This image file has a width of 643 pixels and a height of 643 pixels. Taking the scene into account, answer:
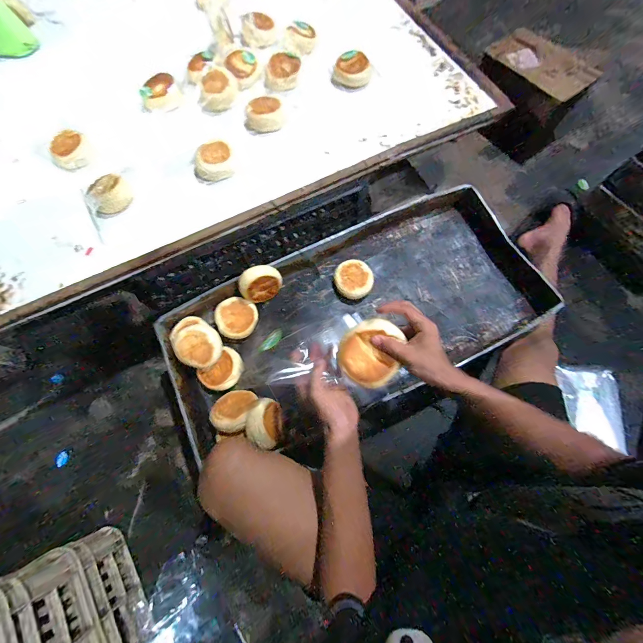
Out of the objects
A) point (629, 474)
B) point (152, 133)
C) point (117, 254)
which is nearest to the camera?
point (629, 474)

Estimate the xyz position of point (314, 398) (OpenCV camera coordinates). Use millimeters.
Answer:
(-9, 102, 388)

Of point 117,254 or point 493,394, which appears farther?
point 117,254

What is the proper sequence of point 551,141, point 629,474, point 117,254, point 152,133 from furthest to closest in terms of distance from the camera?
1. point 551,141
2. point 152,133
3. point 117,254
4. point 629,474

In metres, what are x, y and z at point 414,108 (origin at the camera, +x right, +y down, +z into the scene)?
(0.226, -0.519, 0.712)

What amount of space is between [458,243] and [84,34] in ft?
4.144

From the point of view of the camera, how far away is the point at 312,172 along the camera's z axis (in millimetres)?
657

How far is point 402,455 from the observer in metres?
0.424

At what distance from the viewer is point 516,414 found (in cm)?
38.1

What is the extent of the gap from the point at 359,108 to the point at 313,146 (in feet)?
0.596

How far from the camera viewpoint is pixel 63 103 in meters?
0.736

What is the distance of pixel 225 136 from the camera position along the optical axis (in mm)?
692

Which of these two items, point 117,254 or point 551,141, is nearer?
point 117,254

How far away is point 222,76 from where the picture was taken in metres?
0.702

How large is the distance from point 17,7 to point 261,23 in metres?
0.758

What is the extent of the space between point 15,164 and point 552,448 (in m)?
1.239

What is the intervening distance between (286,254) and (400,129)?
0.397m

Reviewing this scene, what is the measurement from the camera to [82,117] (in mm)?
703

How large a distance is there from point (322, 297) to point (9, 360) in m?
0.823

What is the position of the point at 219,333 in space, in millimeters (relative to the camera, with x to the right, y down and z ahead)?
(-235, 28, 673)

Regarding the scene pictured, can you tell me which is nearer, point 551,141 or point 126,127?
point 126,127

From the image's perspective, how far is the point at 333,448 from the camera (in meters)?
0.378

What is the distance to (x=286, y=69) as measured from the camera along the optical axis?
0.736 metres
